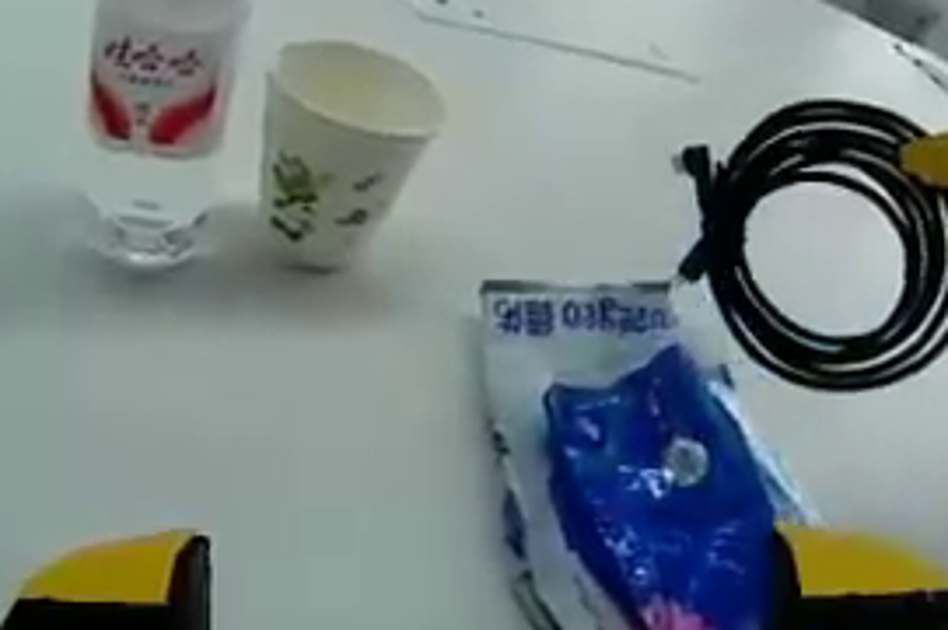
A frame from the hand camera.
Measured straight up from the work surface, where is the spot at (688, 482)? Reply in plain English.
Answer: Relative to the work surface, the height of the spot at (688, 482) is 0.023 m.
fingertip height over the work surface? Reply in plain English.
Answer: The fingertips are 0.114 m off the work surface.
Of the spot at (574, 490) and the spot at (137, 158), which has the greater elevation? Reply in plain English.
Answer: Of the spot at (574, 490) and the spot at (137, 158), the spot at (137, 158) is higher.
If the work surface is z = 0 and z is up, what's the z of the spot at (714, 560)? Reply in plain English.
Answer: Measured up from the work surface, the spot at (714, 560) is at 0.021 m.
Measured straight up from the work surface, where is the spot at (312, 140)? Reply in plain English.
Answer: Relative to the work surface, the height of the spot at (312, 140) is 0.067 m.
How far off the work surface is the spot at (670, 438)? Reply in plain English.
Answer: Relative to the work surface, the height of the spot at (670, 438) is 0.024 m.
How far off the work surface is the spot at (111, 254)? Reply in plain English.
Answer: Measured up from the work surface, the spot at (111, 254) is at 0.000 m.
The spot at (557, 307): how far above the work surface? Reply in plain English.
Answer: Measured up from the work surface, the spot at (557, 307) is at 0.020 m.
